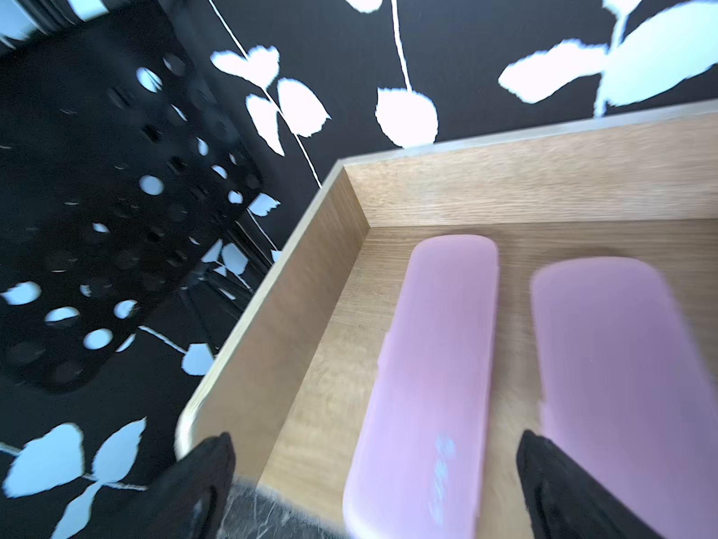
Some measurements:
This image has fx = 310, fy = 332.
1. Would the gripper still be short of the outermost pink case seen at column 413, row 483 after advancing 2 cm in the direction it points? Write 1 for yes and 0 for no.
1
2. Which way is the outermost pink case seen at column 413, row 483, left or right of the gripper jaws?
right
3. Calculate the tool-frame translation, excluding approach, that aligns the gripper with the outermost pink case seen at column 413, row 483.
right 2.5 cm, down 10.2 cm
